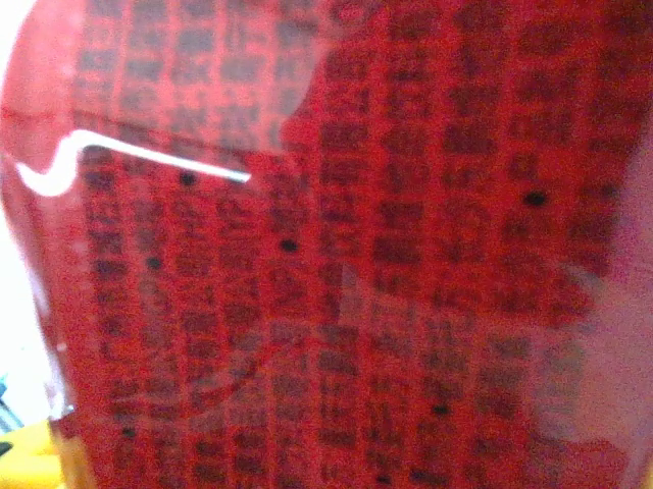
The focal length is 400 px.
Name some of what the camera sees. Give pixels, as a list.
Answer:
- red-labelled bottle [337, 256]

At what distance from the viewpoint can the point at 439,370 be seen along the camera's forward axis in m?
0.05
